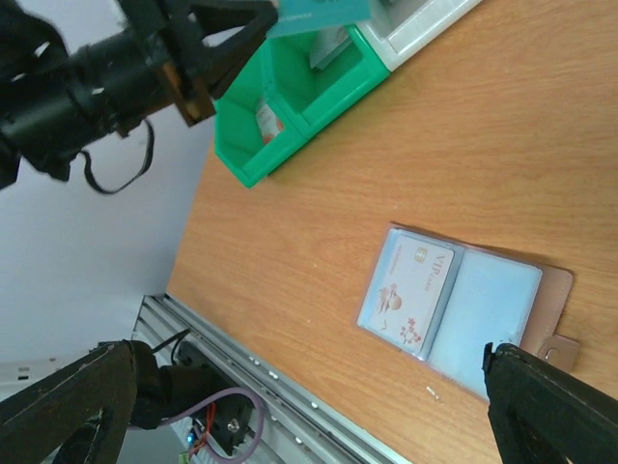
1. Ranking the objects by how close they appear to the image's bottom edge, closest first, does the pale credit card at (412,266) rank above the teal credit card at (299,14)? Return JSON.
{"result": "yes"}
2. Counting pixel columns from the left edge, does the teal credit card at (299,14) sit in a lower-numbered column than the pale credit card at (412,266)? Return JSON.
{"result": "yes"}
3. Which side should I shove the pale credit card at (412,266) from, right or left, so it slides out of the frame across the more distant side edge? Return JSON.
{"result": "right"}
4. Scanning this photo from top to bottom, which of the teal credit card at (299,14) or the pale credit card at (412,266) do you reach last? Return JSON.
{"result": "the pale credit card"}
